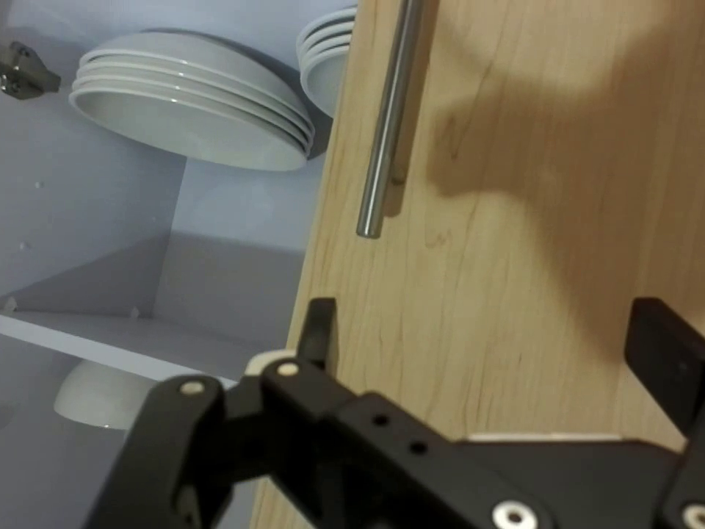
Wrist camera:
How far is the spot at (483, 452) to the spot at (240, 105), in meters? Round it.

0.45 meters

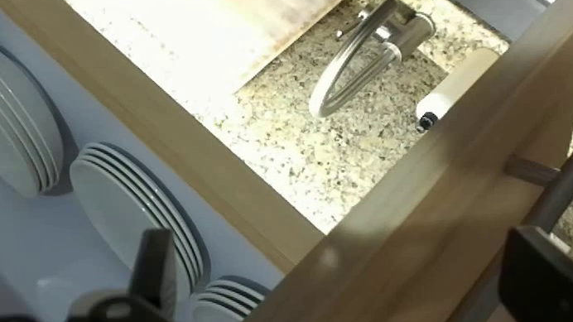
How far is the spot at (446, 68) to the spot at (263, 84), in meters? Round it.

0.35 meters

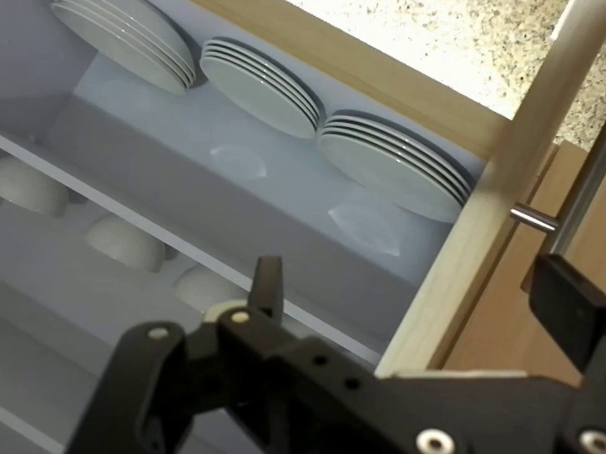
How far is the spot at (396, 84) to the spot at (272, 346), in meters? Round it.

0.58 meters

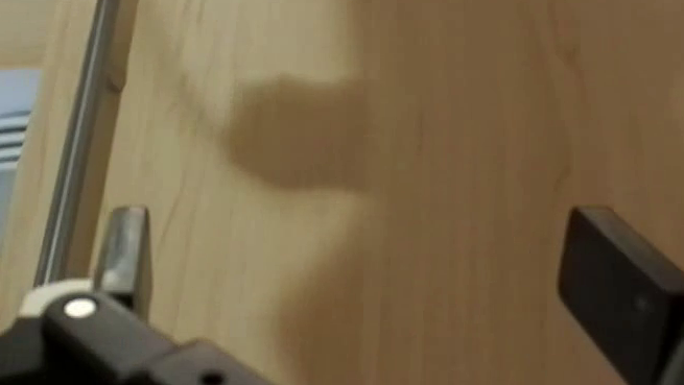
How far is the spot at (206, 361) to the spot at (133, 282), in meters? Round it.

0.03 meters

